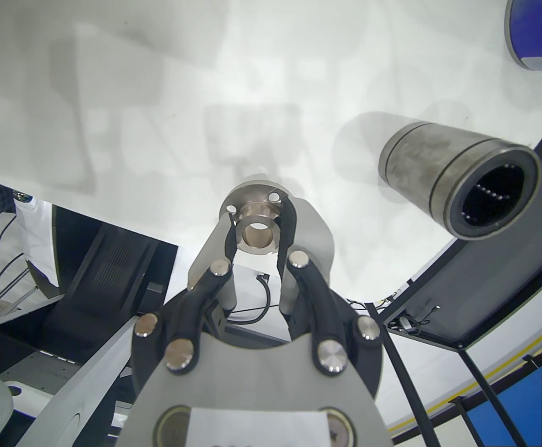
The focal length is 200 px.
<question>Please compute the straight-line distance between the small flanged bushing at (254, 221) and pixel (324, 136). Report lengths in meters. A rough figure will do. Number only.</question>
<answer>0.08</answer>
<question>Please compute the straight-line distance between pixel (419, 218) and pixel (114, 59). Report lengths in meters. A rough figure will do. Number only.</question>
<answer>0.26</answer>
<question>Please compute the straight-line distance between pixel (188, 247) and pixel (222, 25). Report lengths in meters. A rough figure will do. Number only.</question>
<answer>0.17</answer>
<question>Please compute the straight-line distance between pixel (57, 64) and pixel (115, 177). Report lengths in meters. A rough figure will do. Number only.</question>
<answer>0.08</answer>
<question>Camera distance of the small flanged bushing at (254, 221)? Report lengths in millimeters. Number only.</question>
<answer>124</answer>
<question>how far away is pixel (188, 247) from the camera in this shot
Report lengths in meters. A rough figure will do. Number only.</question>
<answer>0.20</answer>
